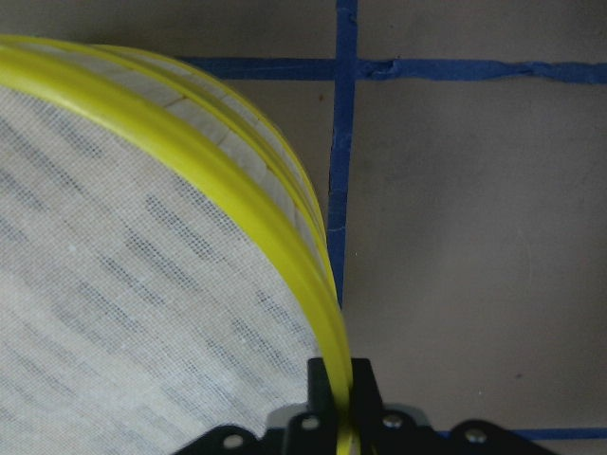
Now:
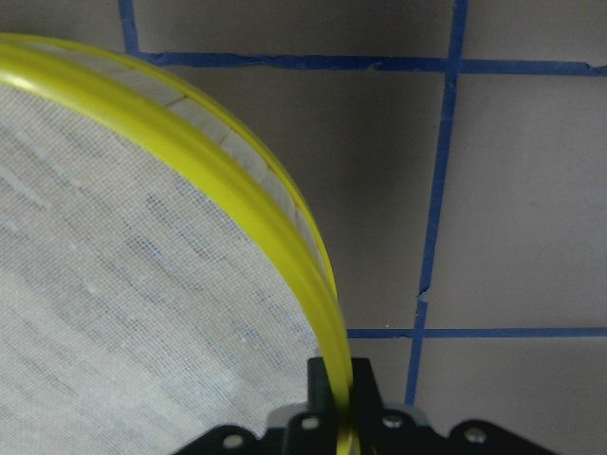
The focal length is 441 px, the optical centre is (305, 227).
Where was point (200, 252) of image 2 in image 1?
moved
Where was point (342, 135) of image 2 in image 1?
out of view
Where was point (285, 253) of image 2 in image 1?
moved
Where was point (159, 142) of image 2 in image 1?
moved
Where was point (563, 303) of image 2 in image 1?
out of view
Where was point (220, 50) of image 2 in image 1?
[477, 55]
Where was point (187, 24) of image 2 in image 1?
[435, 15]
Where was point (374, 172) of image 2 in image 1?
out of view
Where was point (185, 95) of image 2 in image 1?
moved
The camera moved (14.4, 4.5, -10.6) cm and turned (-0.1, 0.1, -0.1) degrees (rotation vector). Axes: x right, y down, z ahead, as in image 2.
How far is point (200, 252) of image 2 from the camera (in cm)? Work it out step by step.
In image 1: it moved, so can't triangulate
Estimated depth ≈ 14.7 cm
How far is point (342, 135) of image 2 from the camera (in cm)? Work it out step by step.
In image 1: out of view, so can't triangulate
Estimated depth ≈ 34.4 cm
